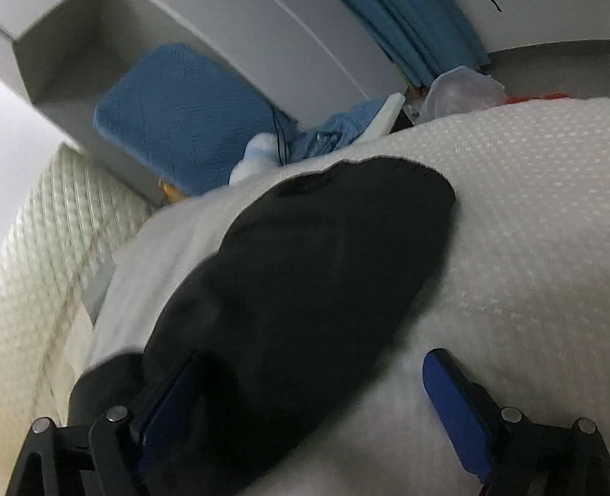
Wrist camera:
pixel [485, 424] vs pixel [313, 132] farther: pixel [313, 132]
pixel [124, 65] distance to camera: 889 millimetres
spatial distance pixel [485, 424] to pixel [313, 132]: 831 millimetres
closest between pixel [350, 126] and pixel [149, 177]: pixel [350, 126]
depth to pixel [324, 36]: 962 millimetres
